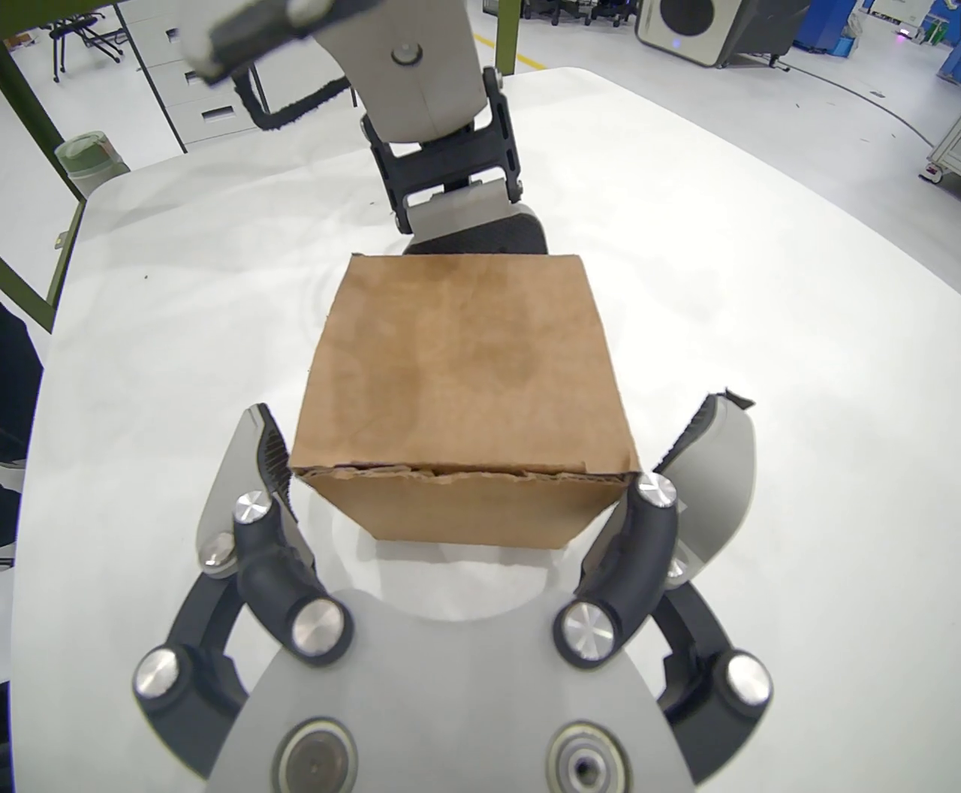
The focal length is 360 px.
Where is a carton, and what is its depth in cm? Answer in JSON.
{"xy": [458, 362], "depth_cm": 9.4}
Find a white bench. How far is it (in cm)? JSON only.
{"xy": [751, 263], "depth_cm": 23.3}
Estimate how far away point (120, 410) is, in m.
0.196
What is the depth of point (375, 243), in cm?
25.9
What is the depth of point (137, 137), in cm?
204.9
